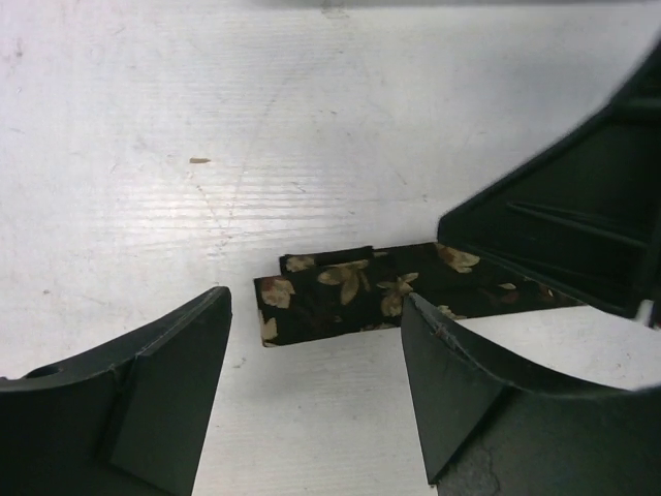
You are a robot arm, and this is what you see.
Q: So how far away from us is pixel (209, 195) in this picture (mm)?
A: 255
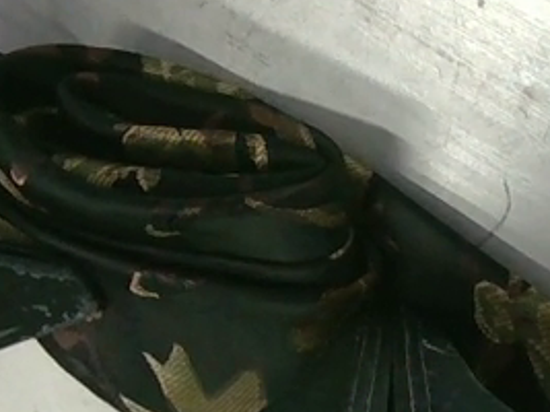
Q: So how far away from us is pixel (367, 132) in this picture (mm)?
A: 142
